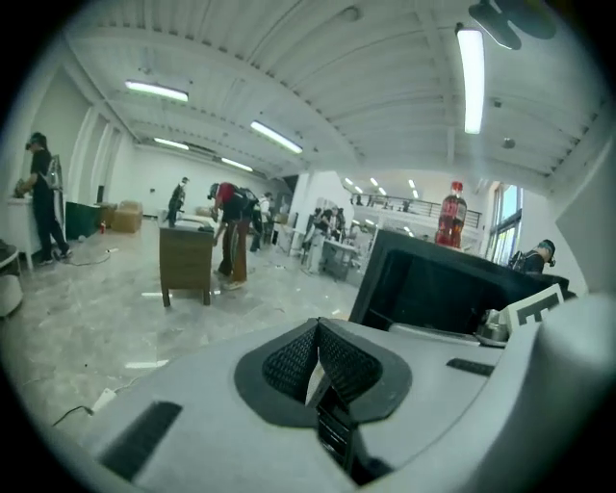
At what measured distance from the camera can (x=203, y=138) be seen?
10.245 ft

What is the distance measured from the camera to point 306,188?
4.116 meters

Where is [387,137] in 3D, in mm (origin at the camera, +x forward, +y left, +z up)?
(2060, -1318, 1947)

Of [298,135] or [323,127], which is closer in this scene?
[323,127]

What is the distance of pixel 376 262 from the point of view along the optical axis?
298 millimetres

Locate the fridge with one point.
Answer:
(434, 288)

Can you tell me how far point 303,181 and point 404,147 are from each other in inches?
118.89

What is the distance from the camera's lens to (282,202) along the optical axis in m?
5.269

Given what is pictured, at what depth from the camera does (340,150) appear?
300.7 cm

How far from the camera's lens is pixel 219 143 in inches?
139.38

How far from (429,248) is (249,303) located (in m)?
1.703

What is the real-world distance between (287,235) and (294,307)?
264.2cm

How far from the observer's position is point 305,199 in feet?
13.537

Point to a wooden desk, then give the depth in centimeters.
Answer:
[188,262], 101.8 centimeters

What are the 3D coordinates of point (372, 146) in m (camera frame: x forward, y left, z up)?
(2.506, -1.220, 2.039)

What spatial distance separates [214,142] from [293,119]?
3.028 metres

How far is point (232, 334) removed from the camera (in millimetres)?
1021

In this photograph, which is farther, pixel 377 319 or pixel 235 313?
pixel 235 313
